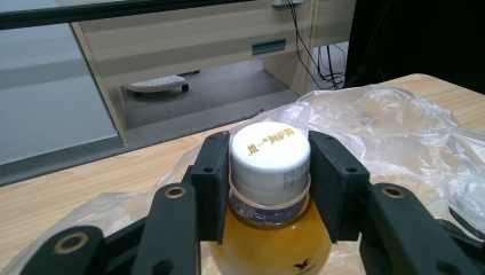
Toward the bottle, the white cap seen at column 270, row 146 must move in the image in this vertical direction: down.
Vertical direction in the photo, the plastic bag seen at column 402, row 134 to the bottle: down.
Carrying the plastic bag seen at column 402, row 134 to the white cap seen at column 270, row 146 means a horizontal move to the left in the frame.
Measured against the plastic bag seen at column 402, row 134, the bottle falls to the left in the image.
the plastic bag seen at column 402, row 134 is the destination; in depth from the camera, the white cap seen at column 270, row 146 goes farther
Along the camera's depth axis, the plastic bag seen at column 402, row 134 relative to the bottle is farther.
